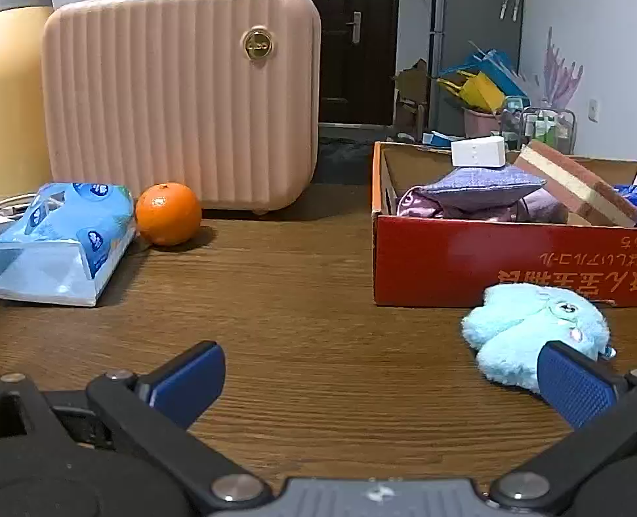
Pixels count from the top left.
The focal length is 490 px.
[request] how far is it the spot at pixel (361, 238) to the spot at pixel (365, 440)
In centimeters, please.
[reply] Roughly 25.5 cm in a straight line.
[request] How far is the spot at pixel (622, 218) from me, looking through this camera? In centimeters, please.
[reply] Approximately 33.0 cm.
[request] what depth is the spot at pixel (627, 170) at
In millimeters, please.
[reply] 499 mm or so.
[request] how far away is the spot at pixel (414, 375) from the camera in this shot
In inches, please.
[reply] 11.2 in, roughly.
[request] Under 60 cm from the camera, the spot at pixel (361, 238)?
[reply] yes
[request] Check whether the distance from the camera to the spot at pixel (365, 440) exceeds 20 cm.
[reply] yes
